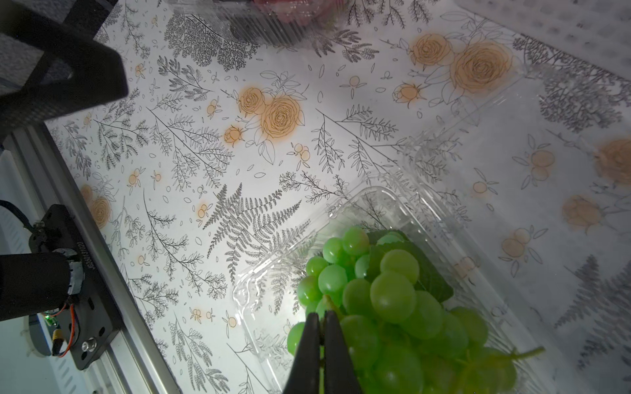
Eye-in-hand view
Query: How far away does point (90, 39) sit from the point where this was shot, in m? Return JSON.
Result: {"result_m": 0.074}
Query: How far away does point (497, 233) sit from the point where this was shot, in m? Return JSON.
Result: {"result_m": 0.155}
Query: How far away does point (145, 270) sit from the point where this was shot, in m? Return JSON.
Result: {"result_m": 0.245}
Query: How far away does point (345, 173) sit from the point where this was shot, in m? Return JSON.
Result: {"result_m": 0.192}
Query: How far away does point (260, 233) sit from the point where this was shot, in m? Return JSON.
Result: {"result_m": 0.209}
Query: How far away does point (347, 330) sit from the point where this was shot, in m? Return JSON.
Result: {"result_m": 0.095}
Query: How far is point (466, 195) from where the picture was taken, in m? Return JSON.
Result: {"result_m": 0.164}
